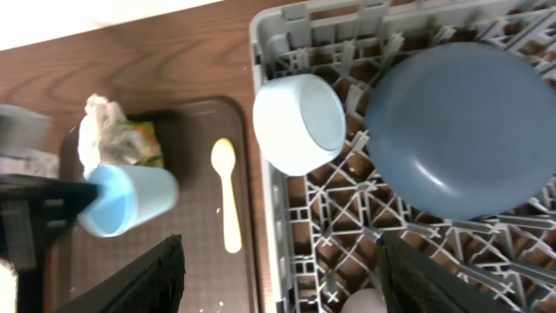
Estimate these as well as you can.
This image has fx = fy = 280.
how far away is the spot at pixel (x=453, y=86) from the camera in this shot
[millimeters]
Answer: About 279 millimeters from the camera.
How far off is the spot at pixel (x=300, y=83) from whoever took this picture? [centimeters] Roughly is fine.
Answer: Close to 29 centimeters.
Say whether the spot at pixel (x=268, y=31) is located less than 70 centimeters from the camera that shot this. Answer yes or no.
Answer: Yes
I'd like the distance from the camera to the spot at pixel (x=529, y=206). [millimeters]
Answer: Roughly 329 millimeters.
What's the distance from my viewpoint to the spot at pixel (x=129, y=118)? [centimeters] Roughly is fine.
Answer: 45 centimeters or so.
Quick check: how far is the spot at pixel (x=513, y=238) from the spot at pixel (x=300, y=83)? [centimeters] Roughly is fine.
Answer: Roughly 31 centimeters.
